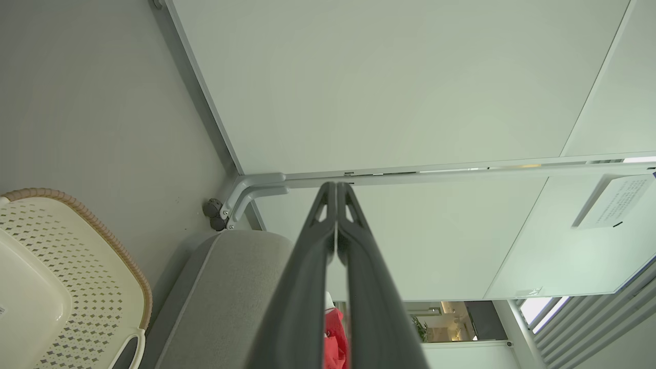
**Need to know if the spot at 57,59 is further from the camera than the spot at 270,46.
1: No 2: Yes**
1: No

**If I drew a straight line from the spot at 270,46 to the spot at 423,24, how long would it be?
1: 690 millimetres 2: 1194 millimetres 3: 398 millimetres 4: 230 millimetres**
3: 398 millimetres

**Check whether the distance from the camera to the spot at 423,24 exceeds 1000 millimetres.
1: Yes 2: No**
2: No

